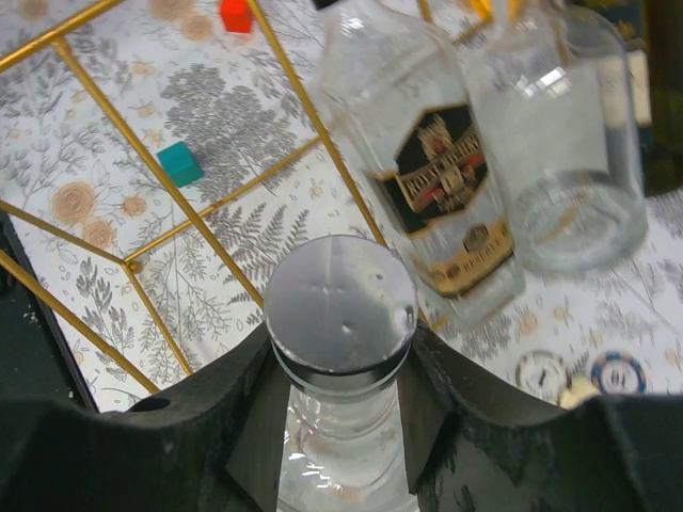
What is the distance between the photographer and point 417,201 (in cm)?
25.2

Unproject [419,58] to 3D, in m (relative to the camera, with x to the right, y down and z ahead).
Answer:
(0.037, -0.094, 0.219)

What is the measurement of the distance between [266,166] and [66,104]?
8.09 inches

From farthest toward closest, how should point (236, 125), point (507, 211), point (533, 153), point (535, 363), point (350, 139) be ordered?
point (236, 125)
point (535, 363)
point (507, 211)
point (533, 153)
point (350, 139)

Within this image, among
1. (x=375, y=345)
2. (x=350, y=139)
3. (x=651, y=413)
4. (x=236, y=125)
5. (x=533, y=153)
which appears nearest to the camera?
(x=651, y=413)

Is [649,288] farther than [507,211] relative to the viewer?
Yes

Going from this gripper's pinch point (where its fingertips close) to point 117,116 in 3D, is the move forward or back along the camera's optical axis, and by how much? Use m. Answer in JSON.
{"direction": "forward", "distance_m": 0.060}

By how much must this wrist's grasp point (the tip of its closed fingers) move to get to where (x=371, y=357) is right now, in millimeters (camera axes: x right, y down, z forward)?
(5, 0, -57)

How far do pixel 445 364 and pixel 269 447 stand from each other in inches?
1.74

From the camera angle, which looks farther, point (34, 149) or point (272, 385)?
point (34, 149)

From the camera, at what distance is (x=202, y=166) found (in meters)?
0.411

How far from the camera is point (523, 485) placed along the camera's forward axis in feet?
0.155

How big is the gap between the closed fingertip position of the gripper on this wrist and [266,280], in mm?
240

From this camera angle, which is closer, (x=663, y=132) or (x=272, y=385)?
(x=272, y=385)

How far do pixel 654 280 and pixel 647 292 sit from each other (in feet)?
0.042

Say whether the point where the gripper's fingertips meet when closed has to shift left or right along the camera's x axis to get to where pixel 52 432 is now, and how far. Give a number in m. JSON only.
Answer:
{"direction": "left", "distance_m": 0.022}

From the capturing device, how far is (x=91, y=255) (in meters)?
0.395

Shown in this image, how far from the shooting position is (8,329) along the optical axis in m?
0.381

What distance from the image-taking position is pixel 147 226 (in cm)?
39.9

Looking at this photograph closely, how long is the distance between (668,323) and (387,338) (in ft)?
1.185

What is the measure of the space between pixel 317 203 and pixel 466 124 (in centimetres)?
17.7

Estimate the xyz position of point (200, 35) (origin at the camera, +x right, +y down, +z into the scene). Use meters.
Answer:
(-0.136, -0.213, 0.446)

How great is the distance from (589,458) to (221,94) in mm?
446

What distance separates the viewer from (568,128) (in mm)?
257

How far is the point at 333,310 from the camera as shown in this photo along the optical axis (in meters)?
0.097

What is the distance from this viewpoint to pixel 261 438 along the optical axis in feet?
0.307

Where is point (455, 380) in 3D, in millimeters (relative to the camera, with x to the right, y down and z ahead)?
(21, 23, 86)
